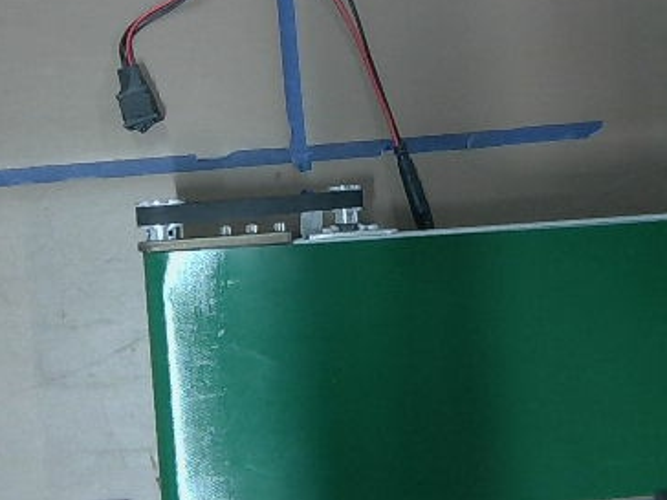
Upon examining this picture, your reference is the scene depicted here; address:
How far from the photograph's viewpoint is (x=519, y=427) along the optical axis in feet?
1.50

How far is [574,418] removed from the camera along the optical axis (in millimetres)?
460

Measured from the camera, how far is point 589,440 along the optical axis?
0.46 metres

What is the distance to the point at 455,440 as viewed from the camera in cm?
45.7

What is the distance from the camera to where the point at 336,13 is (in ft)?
1.67

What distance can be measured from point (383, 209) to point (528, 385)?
13.7 cm

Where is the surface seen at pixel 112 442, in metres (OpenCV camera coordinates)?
(-0.136, 0.118, 0.528)

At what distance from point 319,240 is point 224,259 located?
0.167 feet

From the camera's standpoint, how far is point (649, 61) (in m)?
0.52

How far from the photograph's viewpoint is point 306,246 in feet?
1.46

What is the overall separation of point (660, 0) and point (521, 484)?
0.30m

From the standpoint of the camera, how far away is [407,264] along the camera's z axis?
448mm

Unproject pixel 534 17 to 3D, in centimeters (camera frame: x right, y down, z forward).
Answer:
(12.3, -14.2, 51.3)

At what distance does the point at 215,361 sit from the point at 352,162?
0.15m

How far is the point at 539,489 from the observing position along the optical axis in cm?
46.2

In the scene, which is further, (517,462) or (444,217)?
(444,217)

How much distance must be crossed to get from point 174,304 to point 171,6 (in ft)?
0.61

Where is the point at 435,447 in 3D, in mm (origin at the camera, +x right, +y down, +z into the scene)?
(54, 105, 457)

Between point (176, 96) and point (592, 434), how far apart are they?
0.31 metres

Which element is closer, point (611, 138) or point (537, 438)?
point (537, 438)

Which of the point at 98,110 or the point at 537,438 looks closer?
the point at 537,438
